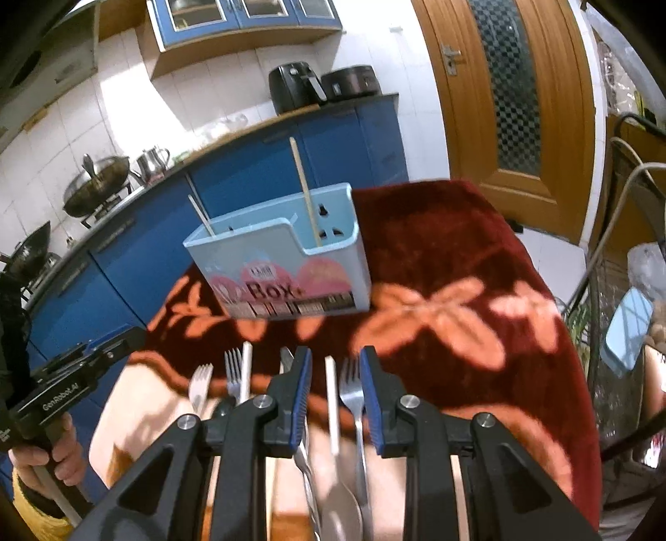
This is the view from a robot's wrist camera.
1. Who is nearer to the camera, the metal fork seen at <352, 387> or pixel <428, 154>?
The metal fork seen at <352, 387>
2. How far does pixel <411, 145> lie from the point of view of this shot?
About 134.1 centimeters
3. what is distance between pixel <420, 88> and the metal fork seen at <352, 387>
About 152.9 centimeters
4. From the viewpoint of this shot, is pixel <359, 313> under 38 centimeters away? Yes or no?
Yes
